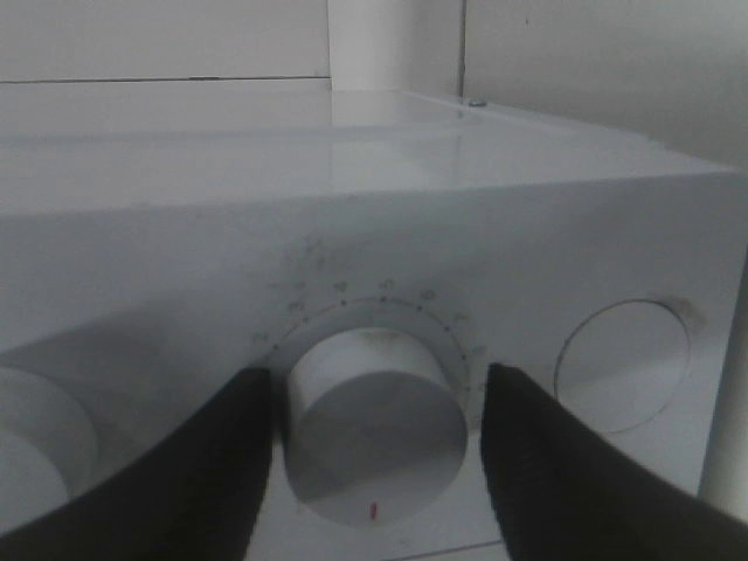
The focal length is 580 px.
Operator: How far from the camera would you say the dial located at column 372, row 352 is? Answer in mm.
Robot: 113 millimeters
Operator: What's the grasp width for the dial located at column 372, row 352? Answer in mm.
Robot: 35 millimeters
